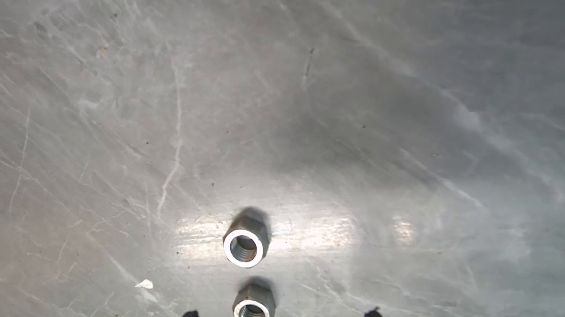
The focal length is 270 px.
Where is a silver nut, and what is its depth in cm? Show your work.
Location: (254, 308)
Opposite edges: (234, 302), (274, 315)
Size in pixels = √((274 - 234)² + (315 - 302)²) = 42 px
Physical size ≈ 2.6 cm
Distance from the camera = focal length × physical size / size in pixels = 270 × 2.6 / 42 = 16.7 cm
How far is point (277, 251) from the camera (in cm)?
16.4
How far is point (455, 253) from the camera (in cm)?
14.9
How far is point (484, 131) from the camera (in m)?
0.131
